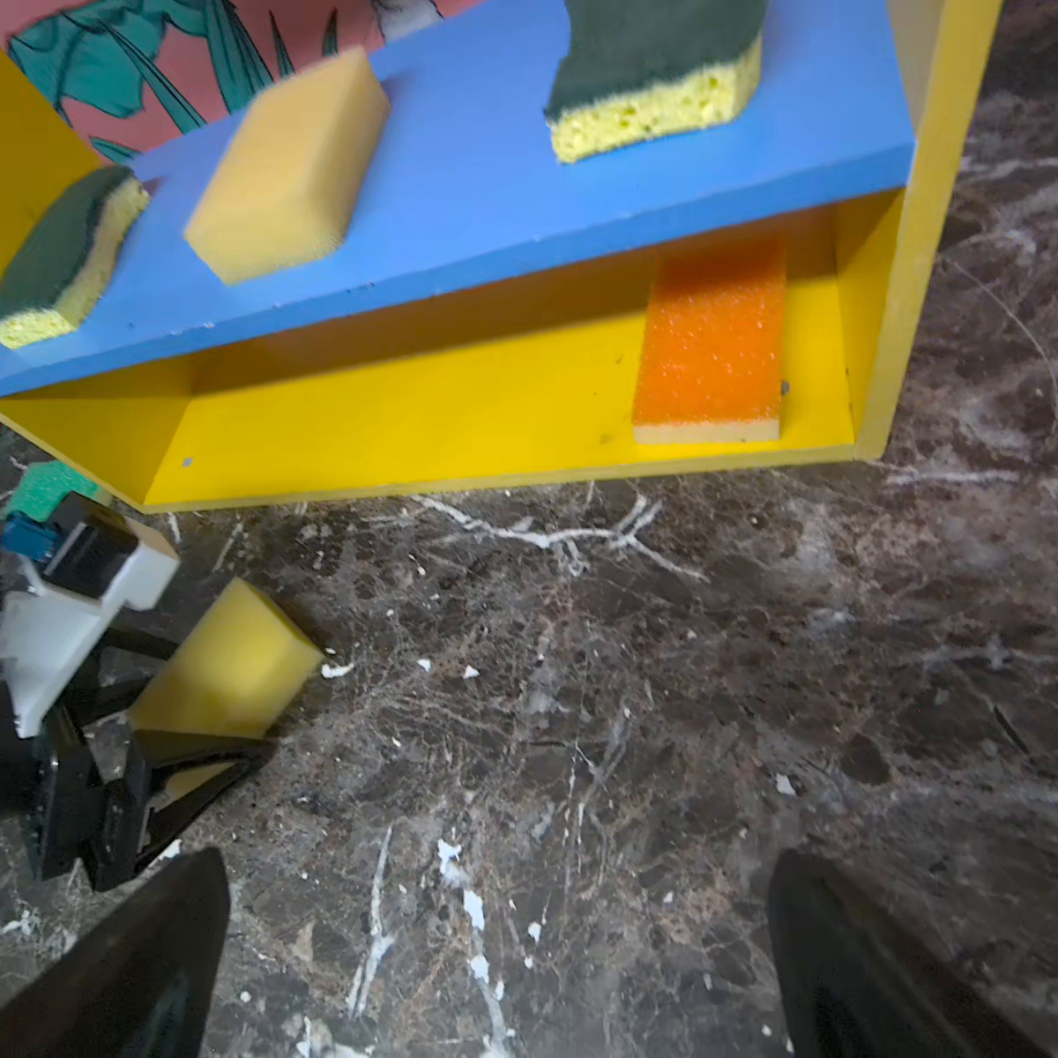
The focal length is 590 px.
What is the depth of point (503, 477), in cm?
34.9
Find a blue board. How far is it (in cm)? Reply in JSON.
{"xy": [473, 211], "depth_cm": 23.4}
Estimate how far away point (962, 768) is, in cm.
21.6
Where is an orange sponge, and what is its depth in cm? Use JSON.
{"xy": [708, 387], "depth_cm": 29.3}
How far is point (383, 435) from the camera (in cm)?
40.0
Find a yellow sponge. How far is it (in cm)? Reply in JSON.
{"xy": [273, 211], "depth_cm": 24.9}
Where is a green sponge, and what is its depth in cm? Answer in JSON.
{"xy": [55, 277], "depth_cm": 32.7}
